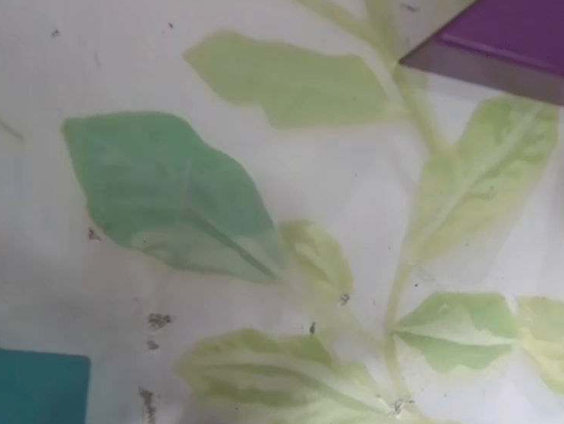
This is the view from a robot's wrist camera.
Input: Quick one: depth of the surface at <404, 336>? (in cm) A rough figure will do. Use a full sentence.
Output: The z-distance from the camera to the surface at <404, 336> is 14 cm.
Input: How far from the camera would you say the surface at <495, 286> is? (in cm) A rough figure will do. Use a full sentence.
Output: Measured from the camera, the surface at <495, 286> is 14 cm away.
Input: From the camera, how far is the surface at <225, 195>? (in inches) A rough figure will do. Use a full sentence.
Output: The surface at <225, 195> appears at a camera distance of 5 in.
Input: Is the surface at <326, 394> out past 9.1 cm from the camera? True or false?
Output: true
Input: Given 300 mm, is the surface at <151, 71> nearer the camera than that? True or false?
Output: true
